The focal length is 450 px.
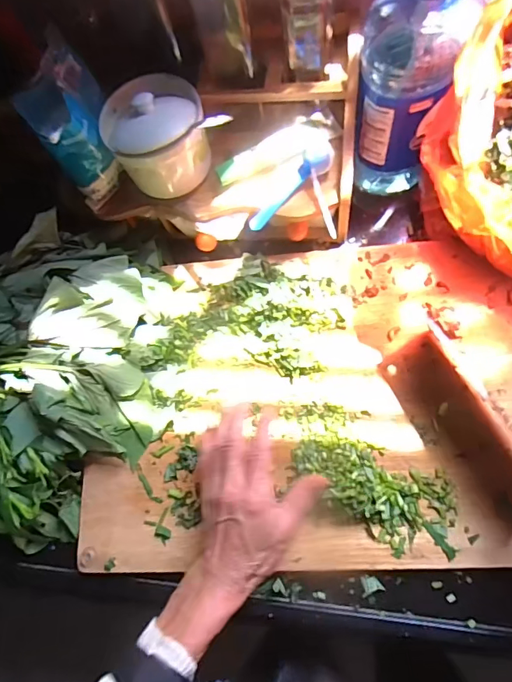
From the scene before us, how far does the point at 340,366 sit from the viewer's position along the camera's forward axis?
47.3 centimetres

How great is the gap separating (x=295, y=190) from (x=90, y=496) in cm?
38.8

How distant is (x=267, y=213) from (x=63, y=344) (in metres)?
0.246

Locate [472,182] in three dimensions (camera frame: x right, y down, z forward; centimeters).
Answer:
(15.4, -11.4, 32.3)

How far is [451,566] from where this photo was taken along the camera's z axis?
40.5cm

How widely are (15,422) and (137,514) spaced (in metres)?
0.150

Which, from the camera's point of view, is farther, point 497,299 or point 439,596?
point 497,299

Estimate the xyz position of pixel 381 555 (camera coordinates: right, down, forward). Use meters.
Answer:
(0.115, 0.196, 0.414)

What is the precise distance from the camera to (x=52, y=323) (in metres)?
0.440

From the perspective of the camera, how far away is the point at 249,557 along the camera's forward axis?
13.89 inches

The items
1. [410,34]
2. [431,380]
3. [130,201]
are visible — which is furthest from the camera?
[130,201]

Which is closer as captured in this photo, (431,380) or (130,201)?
(431,380)

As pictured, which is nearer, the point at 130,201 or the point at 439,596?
the point at 439,596

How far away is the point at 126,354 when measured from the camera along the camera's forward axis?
0.477 metres

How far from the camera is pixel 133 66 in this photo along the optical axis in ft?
1.517

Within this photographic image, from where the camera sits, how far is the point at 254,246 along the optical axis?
1.796ft

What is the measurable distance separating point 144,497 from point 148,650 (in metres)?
0.158

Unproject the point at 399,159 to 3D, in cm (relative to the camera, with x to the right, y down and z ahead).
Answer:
(16.0, -20.2, 50.2)

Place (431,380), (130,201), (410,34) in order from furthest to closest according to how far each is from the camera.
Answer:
1. (130,201)
2. (431,380)
3. (410,34)

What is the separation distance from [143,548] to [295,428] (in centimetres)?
19.1

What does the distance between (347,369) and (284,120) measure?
29.2 centimetres

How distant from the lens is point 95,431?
0.440 m

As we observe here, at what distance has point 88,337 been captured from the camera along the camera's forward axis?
17.81 inches
